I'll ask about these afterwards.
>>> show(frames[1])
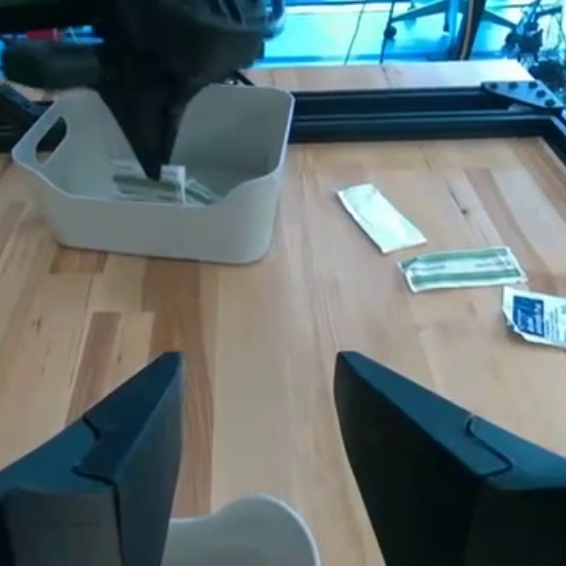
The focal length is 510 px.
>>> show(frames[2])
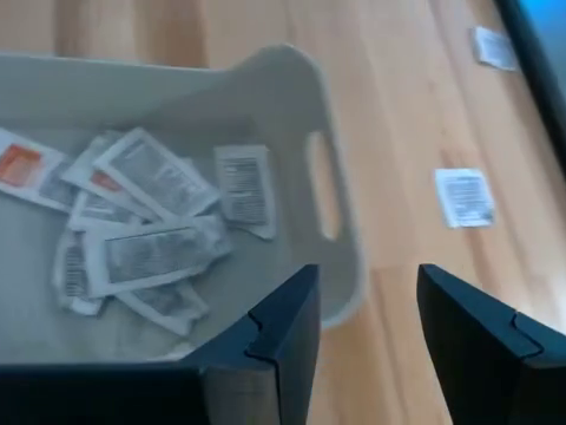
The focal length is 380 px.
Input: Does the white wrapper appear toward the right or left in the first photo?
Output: right
